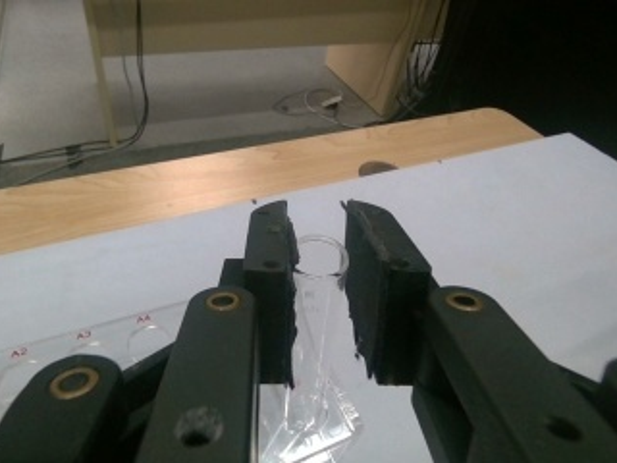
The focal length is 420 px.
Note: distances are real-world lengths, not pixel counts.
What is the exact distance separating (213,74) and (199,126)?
500 mm

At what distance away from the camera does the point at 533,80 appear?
3.765 ft

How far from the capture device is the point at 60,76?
1.83m

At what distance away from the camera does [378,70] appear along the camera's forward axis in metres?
1.81

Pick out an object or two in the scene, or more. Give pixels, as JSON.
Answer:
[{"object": "clear acrylic rack", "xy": [10, 377]}]

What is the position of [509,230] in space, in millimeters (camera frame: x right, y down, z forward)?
(168, -1, 367)

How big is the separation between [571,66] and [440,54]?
1.413 ft

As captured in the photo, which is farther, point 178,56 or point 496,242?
point 178,56

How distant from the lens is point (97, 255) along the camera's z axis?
0.28 metres

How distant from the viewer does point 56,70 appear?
6.120ft

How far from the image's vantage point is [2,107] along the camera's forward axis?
5.214ft

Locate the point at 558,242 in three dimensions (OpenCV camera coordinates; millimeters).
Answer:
(206, 9, 365)

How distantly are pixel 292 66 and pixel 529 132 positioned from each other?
1.86m

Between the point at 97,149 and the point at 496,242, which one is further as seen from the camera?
the point at 97,149

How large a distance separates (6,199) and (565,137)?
0.58 meters

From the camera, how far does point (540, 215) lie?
0.39 m

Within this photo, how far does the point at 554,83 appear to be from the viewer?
1.09 metres

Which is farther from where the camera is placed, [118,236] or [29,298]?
[118,236]
